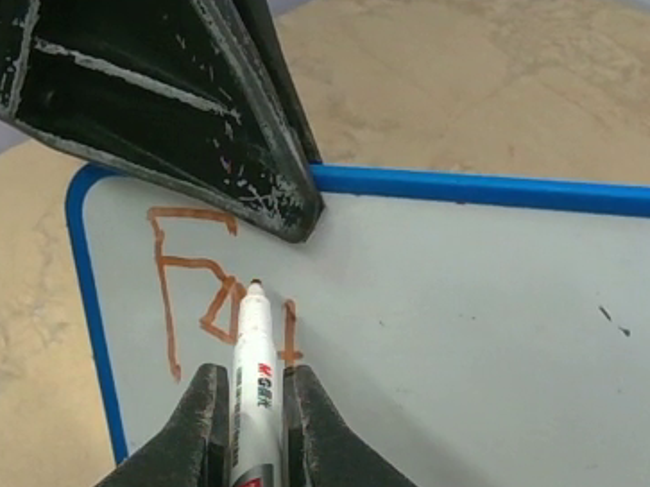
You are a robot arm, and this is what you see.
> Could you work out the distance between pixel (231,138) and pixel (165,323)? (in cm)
roughly 7.0 cm
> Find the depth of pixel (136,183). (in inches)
Around 8.6 in.
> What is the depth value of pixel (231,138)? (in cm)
About 19.3 cm.
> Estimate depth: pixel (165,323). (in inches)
It's roughly 9.2 in from the lens.
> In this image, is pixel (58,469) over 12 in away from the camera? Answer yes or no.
yes
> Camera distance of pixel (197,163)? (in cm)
About 19.8 cm.
